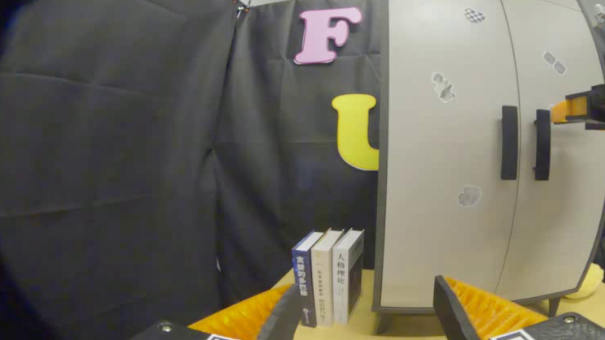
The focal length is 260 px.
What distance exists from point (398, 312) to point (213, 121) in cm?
104.8

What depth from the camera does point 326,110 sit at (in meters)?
1.001

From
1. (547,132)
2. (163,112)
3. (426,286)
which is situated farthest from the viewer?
(163,112)

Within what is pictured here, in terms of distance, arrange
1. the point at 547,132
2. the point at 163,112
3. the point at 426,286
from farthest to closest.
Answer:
the point at 163,112
the point at 426,286
the point at 547,132

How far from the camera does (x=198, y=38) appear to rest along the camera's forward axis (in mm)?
911

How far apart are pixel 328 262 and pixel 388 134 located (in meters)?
0.371

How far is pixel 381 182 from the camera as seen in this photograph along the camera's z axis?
488 mm

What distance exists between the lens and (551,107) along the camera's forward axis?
322 millimetres

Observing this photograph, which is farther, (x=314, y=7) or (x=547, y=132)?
(x=314, y=7)

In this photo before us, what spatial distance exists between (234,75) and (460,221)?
1.067 meters

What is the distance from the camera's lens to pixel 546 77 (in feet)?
1.056

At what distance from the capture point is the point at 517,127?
1.144ft

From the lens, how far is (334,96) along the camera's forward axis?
0.991m

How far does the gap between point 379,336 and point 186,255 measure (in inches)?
29.66

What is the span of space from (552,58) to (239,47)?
3.856 feet

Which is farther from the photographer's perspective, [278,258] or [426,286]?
[278,258]

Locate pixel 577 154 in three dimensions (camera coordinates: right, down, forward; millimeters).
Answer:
(566, -30, 309)

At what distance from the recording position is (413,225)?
47.1 centimetres

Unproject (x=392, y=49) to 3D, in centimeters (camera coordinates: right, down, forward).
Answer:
(16.9, -27.9, 44.8)

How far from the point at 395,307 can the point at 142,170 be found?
87.5cm

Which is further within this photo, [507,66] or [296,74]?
[296,74]

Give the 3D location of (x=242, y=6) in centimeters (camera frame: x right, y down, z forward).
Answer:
(-37.9, -94.3, 108.0)

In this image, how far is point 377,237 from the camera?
504mm
